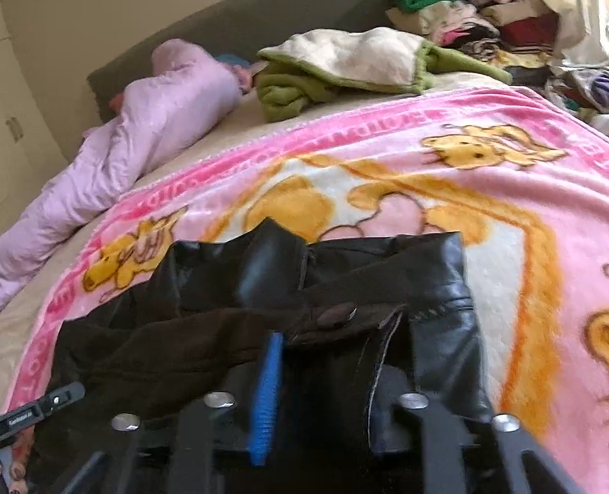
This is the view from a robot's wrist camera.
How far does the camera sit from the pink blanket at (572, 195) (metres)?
0.247 metres
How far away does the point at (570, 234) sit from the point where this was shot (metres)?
0.220 metres
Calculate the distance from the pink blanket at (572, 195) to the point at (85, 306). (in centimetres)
67.3 centimetres
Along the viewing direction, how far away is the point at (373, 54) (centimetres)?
71.1 centimetres
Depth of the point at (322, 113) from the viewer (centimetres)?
72.0 centimetres
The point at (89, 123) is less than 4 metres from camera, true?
Yes
